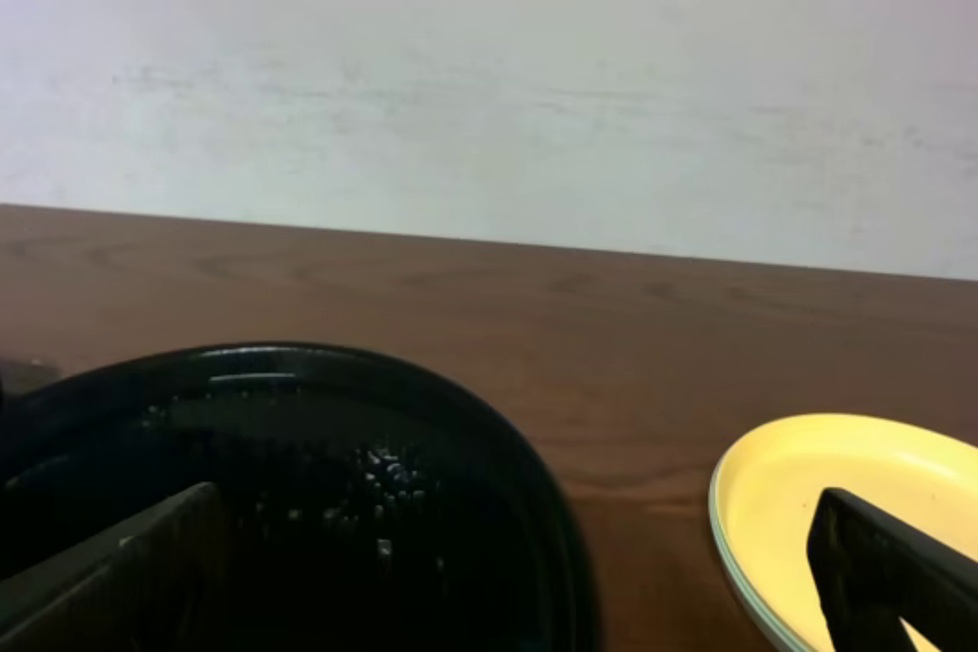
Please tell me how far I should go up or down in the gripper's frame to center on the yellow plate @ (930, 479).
Down: 5.8 in
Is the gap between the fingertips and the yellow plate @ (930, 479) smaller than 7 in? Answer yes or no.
No
